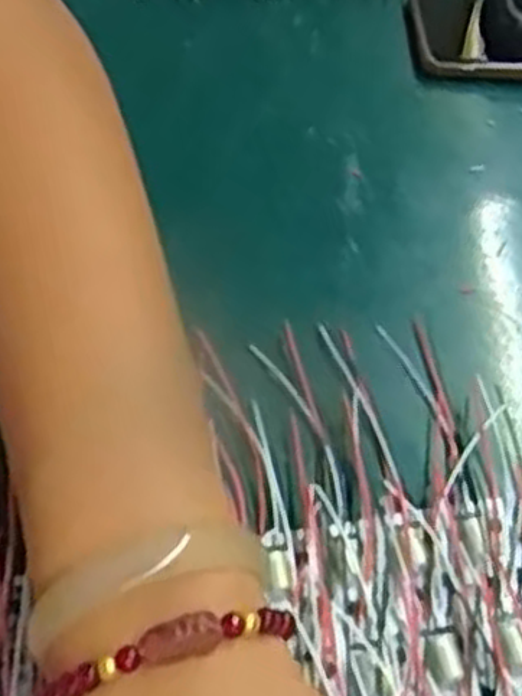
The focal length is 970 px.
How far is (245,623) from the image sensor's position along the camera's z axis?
246mm

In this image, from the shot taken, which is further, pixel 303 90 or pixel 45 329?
pixel 303 90

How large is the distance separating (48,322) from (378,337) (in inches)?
6.11

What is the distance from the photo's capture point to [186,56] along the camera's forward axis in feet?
1.62

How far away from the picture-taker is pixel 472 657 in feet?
1.03

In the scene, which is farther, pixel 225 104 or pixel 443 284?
pixel 225 104

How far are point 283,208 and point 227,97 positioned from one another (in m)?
0.08

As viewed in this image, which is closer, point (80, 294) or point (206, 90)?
point (80, 294)

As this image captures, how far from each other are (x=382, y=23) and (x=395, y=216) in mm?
152

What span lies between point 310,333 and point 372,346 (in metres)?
0.03

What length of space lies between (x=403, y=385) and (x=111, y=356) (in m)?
0.14

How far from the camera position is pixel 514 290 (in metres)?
0.40

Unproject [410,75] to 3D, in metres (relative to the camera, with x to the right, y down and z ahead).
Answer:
(0.079, -0.144, 0.499)

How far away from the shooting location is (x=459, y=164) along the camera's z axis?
45.3cm

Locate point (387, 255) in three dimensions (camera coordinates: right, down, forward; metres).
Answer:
(0.054, -0.040, 0.417)

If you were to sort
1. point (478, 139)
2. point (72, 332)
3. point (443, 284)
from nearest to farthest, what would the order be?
point (72, 332), point (443, 284), point (478, 139)

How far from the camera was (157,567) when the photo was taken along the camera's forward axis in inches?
9.45

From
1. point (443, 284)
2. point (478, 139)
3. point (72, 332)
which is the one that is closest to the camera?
point (72, 332)

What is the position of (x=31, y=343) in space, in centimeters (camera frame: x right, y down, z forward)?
(-6.4, -0.2, 27.9)

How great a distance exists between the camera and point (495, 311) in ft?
1.29

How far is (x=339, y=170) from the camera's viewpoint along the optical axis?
44.8 centimetres

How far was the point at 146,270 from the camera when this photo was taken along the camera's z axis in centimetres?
29.5

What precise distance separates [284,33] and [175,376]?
0.927 feet
